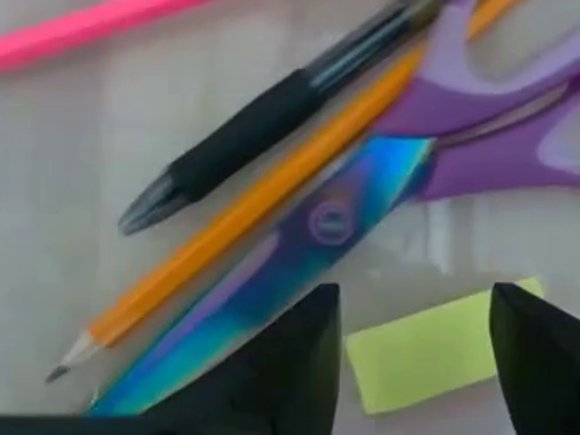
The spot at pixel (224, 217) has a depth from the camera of 12.4 centimeters.
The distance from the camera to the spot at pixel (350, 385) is 12.6 centimeters.
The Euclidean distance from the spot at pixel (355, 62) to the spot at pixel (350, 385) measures 7.5 centimeters.
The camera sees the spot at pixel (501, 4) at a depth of 12.7 centimeters.
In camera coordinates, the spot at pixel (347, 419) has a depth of 12.6 centimeters.
